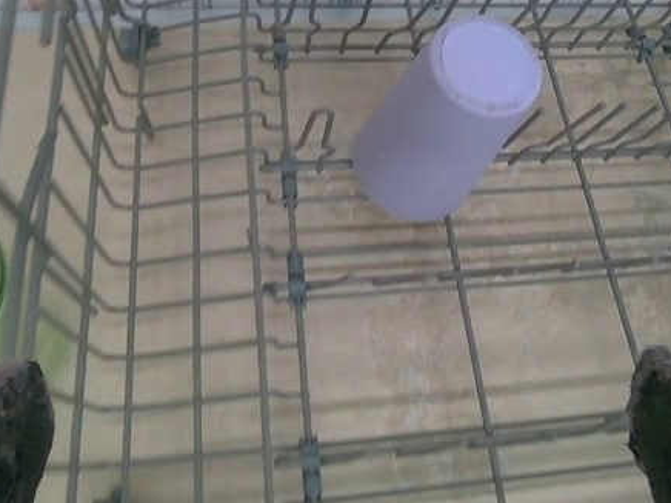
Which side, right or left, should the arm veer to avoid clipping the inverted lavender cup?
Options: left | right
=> left
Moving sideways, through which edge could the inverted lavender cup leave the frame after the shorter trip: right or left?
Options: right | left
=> right
